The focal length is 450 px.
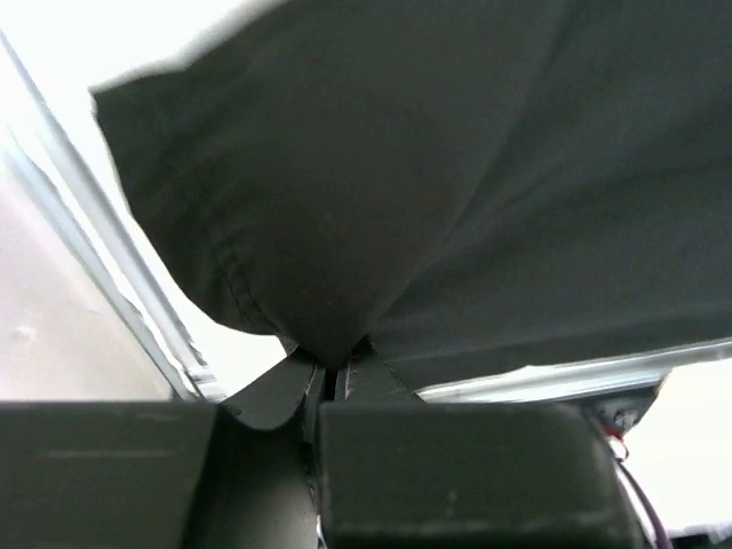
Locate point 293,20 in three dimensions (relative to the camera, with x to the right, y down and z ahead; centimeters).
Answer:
(-2.1, -8.6, 14.8)

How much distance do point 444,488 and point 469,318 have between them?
0.757 feet

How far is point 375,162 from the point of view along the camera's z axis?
0.173 meters

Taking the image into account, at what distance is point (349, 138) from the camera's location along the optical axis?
0.548 ft

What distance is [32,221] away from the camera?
0.743 ft

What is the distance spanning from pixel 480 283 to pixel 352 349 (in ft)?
0.474

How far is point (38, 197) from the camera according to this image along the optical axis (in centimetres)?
21.1

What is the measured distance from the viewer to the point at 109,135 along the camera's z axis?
0.575ft

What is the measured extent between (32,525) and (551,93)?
0.643ft

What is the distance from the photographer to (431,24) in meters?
0.150

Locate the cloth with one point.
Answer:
[378,172]

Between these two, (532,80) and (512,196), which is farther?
(512,196)

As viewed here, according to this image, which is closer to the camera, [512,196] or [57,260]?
[512,196]

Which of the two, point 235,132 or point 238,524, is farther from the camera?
point 235,132

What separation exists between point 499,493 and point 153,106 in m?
0.182

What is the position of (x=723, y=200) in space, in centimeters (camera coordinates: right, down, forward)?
(18.4, -3.9, 22.3)

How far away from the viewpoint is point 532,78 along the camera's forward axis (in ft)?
0.553

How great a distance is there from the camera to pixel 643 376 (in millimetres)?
383
